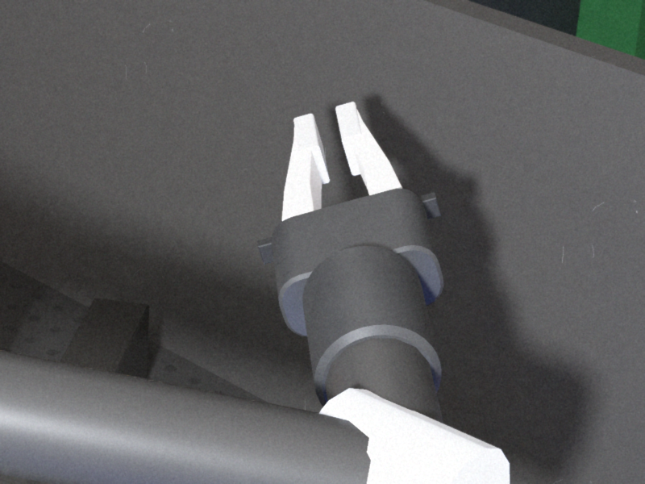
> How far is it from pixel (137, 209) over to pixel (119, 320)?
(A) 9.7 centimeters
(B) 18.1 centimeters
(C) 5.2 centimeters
A
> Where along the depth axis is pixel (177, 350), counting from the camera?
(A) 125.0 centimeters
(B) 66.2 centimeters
A
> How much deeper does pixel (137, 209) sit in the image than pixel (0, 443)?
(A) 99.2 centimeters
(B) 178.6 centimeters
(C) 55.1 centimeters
C
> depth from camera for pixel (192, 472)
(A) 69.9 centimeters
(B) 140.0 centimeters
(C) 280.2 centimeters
A
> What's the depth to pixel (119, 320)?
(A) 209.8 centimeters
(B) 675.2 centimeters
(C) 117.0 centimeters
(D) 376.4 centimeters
C
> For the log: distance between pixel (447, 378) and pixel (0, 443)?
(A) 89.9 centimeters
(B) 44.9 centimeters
B
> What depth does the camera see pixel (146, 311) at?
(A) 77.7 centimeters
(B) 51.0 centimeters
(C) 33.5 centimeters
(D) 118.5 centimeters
D
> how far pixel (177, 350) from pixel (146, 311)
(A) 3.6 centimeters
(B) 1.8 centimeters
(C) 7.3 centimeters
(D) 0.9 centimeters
C
